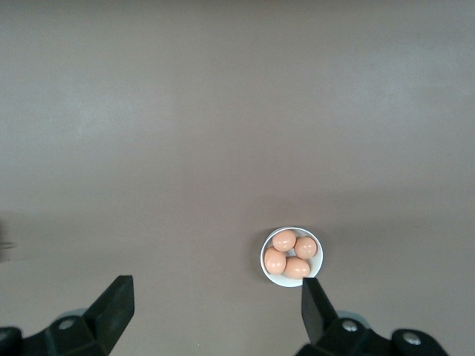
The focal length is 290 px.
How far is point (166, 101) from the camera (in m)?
0.544
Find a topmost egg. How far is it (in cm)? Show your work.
Location: (283, 240)
Edges: (274, 246), (295, 235)
Size in the image = √((295 − 274)² + (246 − 235)²) = 24 px
True size ≈ 4.4 cm
Depth = focal length × true size / size in the image = 290 × 4.4 / 24 = 53.2 cm
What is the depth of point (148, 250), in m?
0.583
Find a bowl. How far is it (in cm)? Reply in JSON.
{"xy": [315, 262], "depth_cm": 55.6}
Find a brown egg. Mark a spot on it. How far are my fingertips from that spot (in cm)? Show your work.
Where the fingertips would meet: at (220, 283), depth ≈ 16.4 cm
Brown egg: at (274, 259), depth ≈ 54.3 cm
Forward = object depth − fingertip depth = 54.3 − 16.4 = 37.9 cm
Right of the fingertips ≈ 7.9 cm
Down from the fingertips ≈ 9.2 cm
Total distance = √(forward² + right² + down²) = √(37.9² + 7.9² + 9.2²) = 39.8 cm
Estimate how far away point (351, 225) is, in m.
0.587
